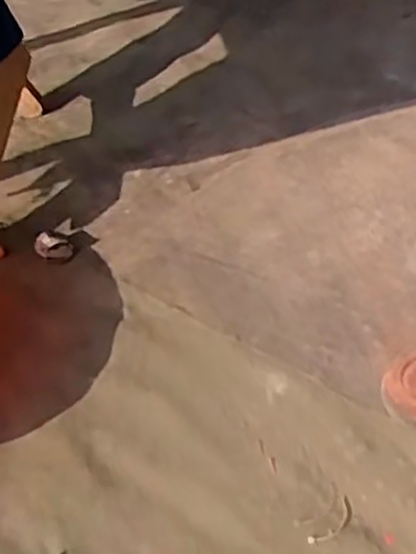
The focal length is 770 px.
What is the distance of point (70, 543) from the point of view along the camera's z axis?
639 millimetres

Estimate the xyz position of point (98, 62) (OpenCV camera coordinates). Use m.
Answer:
(-0.156, -0.306, 1.078)

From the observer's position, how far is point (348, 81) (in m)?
1.073

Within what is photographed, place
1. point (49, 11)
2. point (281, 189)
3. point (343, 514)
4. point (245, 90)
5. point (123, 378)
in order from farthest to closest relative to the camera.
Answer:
1. point (49, 11)
2. point (245, 90)
3. point (281, 189)
4. point (123, 378)
5. point (343, 514)

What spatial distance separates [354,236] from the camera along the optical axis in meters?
0.860

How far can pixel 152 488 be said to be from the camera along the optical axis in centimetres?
67.0

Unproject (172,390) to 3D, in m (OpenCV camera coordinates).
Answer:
(-0.032, 0.104, 0.734)

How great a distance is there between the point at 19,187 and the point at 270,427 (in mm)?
423

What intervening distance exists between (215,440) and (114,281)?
0.214m

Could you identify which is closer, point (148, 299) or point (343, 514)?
point (343, 514)

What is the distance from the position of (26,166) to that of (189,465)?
43.7 cm

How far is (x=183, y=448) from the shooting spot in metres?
0.692

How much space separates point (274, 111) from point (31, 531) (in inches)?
23.95

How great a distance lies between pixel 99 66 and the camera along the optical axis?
107.0 cm

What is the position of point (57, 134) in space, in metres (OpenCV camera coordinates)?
(-0.192, -0.182, 0.976)

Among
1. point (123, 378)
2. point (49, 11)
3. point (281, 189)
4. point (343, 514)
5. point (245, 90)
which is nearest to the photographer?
point (343, 514)

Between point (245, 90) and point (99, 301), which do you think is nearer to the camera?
point (99, 301)

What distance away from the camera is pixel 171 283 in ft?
2.673

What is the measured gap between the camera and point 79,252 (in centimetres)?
83.5

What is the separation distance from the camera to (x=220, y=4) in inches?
47.07

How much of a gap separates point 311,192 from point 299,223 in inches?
2.03

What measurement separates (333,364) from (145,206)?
0.954ft
